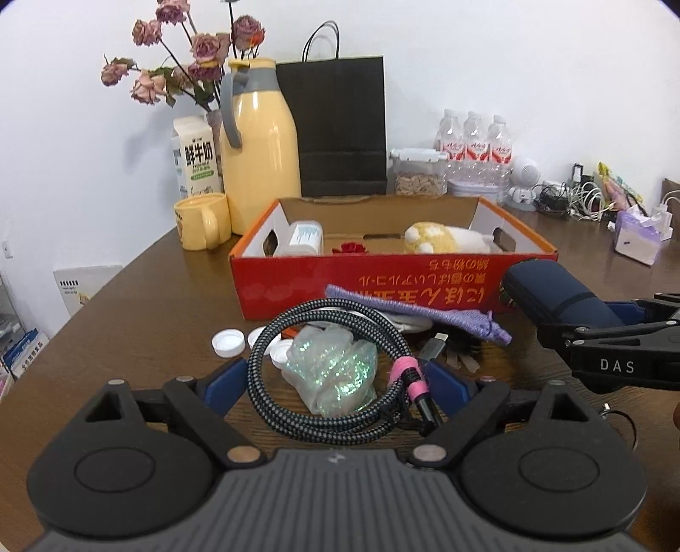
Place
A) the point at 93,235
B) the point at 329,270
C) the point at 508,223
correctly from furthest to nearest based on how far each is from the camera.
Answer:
the point at 93,235, the point at 508,223, the point at 329,270

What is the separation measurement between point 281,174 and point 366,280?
31.3 centimetres

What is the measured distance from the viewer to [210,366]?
0.836ft

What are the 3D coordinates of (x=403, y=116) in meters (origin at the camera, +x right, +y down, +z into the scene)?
(0.152, -0.391, 0.659)

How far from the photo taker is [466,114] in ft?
2.098

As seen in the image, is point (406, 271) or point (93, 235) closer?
point (406, 271)

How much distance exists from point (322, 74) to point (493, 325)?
568 millimetres

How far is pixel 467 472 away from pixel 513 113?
2.786 feet

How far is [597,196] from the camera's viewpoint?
0.609 metres

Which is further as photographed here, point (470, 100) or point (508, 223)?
point (470, 100)

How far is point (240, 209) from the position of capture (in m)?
0.517

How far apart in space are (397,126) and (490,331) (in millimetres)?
612

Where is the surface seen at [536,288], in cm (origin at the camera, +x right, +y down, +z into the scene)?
(15.5, 0.3, 21.4)

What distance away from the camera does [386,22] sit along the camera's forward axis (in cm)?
54.4

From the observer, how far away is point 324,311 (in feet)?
0.545

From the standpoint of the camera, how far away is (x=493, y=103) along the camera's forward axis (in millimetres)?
620

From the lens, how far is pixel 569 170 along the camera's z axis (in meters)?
0.677
